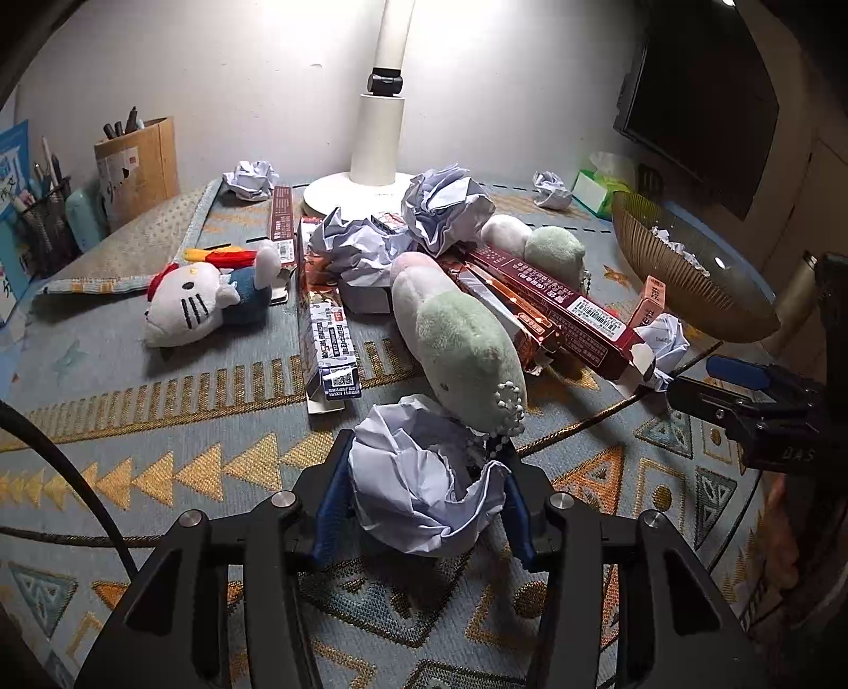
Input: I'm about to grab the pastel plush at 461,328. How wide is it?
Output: 0.031 m
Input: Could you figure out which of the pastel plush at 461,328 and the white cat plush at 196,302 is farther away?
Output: the white cat plush
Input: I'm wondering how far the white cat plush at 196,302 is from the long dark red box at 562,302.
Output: 0.190 m
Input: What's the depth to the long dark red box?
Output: 0.156 m
